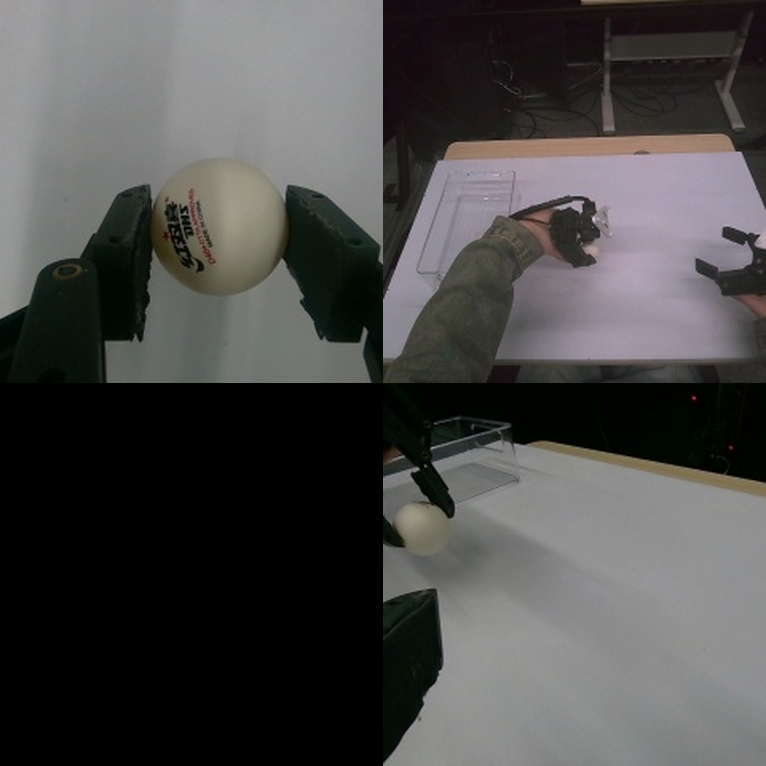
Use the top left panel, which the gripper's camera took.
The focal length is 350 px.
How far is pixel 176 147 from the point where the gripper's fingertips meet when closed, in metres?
0.070

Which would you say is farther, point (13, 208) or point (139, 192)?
point (13, 208)

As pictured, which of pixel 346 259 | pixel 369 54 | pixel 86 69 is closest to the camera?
pixel 346 259

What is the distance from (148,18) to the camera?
0.179 meters

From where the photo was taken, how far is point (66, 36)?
0.186 meters

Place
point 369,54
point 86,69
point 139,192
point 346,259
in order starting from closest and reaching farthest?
point 346,259, point 139,192, point 369,54, point 86,69

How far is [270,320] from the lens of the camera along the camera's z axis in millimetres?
167

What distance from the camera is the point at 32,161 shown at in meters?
0.186

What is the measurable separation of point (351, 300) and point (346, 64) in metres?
0.131

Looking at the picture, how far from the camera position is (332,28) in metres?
0.166

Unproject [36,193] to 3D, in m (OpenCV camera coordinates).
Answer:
(-0.084, 0.001, 0.185)

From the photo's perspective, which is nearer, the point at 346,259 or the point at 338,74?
the point at 346,259

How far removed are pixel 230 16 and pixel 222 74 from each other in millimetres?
29

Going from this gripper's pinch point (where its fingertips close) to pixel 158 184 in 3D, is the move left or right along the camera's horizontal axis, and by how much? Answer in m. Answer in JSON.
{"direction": "left", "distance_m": 0.025}

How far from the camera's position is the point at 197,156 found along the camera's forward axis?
0.174m

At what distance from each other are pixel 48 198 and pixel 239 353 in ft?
0.414

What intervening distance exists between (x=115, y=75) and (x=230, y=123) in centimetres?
6.6

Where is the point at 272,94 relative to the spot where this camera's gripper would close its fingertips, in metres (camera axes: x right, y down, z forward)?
(0.031, -0.055, 0.055)

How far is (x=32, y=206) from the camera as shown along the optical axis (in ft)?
0.608

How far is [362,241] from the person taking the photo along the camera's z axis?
0.230 ft

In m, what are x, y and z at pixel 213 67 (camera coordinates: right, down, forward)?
(0.011, -0.062, 0.174)

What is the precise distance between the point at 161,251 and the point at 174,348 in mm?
107

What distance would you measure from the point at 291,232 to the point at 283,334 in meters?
0.094

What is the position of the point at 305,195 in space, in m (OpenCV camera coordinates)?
(0.031, 0.001, 0.093)

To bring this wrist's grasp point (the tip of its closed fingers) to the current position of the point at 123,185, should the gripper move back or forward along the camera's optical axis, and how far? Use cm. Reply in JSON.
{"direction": "forward", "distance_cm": 6.5}

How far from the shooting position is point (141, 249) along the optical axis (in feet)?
0.266
